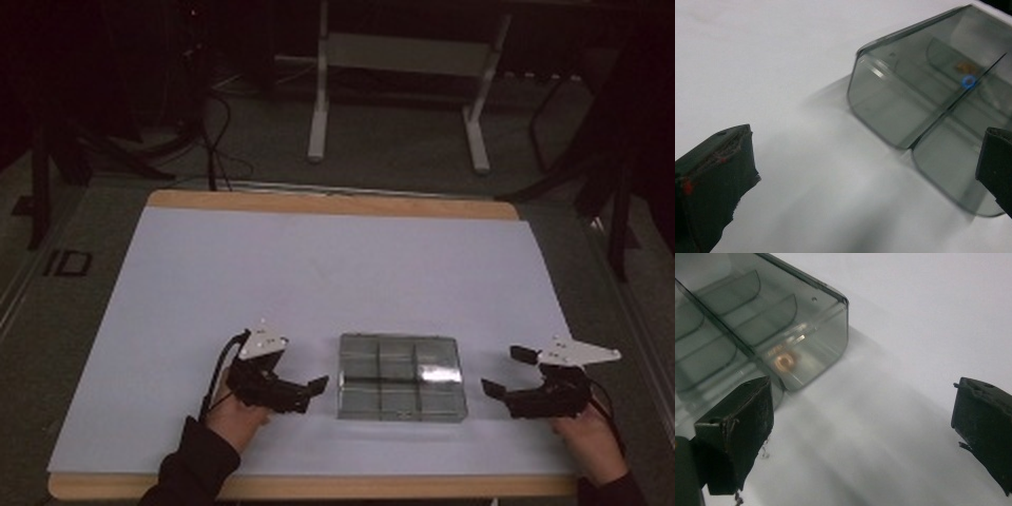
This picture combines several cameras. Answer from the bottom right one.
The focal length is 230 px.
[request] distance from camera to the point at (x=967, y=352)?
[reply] approx. 7.1 in
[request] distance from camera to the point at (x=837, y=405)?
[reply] approx. 6.1 in
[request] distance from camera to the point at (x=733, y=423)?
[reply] approx. 2.6 in
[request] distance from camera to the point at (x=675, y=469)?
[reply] approx. 2.1 in
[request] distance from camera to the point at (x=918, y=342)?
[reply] approx. 7.4 in
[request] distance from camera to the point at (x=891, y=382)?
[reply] approx. 6.5 in
